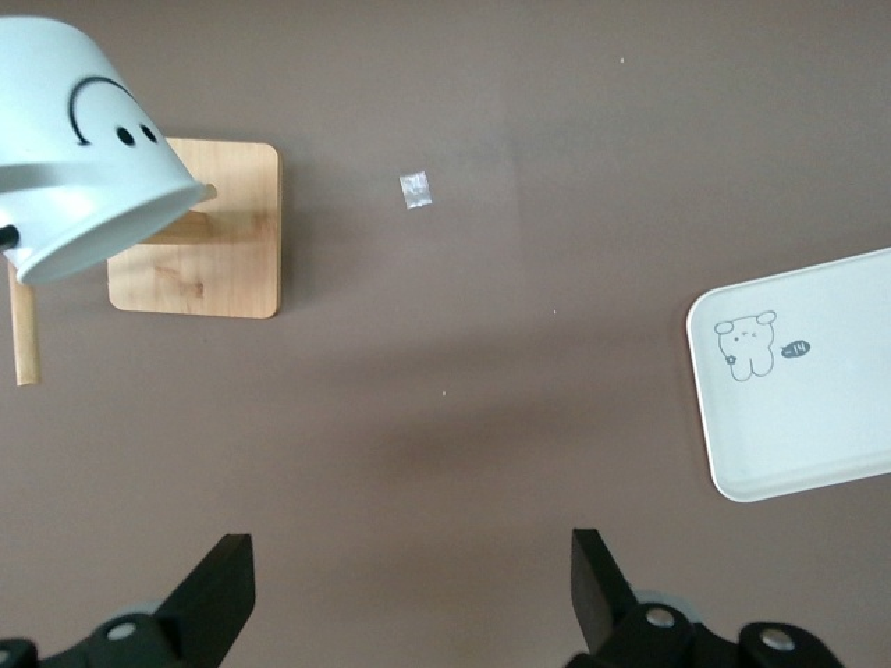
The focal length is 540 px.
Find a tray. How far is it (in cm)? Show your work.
Position in the image: (790, 348)
Edges: (784, 272), (823, 484)
Size in the image = √((823 − 784)² + (484 − 272)²) = 216 px
Physical size ≈ 21.8 cm
Distance = focal length × physical size / size in the image = 540 × 21.8 / 216 = 54.5 cm
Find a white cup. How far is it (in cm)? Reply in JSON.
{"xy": [93, 180], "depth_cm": 22.6}
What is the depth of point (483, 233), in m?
0.500
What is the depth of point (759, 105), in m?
0.479
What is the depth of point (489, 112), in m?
0.483
